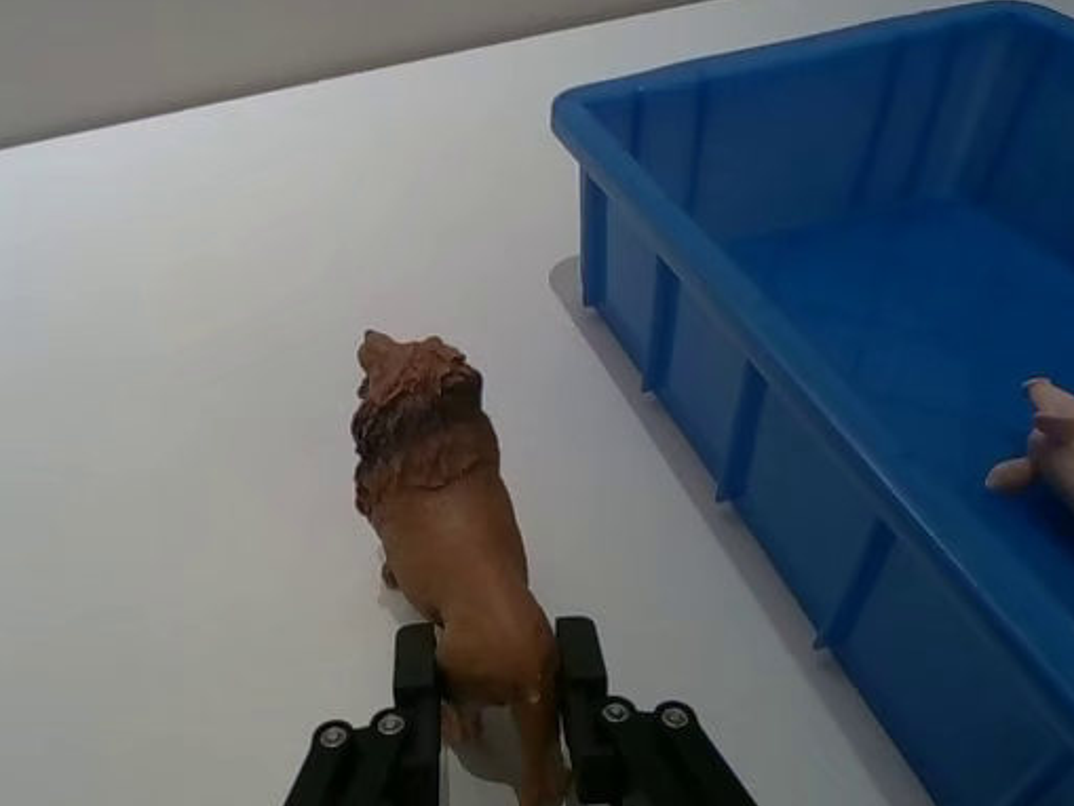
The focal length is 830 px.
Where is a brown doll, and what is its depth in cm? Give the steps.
Position in the image: (433, 494)
Opposite edges: (402, 589), (524, 554)
Span in the image = √((524 − 402)² + (589 − 554)²) = 127 px
Physical span ≈ 2.5 cm
Distance from the camera = focal length × physical span ÷ span in the image = 830 × 2.5 ÷ 127 = 16.3 cm
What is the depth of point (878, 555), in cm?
15.7
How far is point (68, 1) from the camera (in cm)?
38.7
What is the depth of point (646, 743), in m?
0.14
